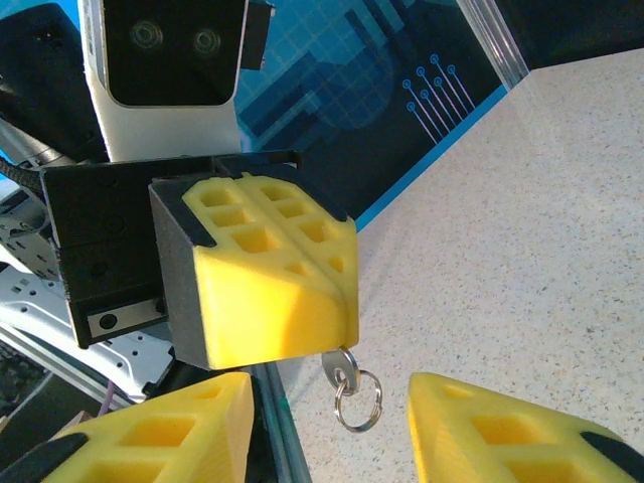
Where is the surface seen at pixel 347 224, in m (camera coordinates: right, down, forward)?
(0.007, -0.006, 0.119)

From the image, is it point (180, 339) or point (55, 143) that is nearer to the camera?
point (180, 339)

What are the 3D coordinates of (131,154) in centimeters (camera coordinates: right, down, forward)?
(-6.6, -3.2, 13.5)

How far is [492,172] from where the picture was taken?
1.923 ft

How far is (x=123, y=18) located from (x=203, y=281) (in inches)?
3.12

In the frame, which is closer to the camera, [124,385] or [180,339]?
[180,339]

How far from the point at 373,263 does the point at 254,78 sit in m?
0.392

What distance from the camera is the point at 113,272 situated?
134mm

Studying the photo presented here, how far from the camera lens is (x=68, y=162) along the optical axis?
18.1 centimetres

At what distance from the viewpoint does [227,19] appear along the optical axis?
0.411ft

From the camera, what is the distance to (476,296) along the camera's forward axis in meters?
0.429

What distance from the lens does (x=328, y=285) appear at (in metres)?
0.094

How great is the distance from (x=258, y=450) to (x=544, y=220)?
1.411 feet

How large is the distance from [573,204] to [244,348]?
17.73 inches

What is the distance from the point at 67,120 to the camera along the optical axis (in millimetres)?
175

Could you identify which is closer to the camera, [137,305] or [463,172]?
[137,305]

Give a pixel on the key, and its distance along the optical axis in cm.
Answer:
(338, 364), 10.1 cm

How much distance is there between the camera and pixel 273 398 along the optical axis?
539 mm
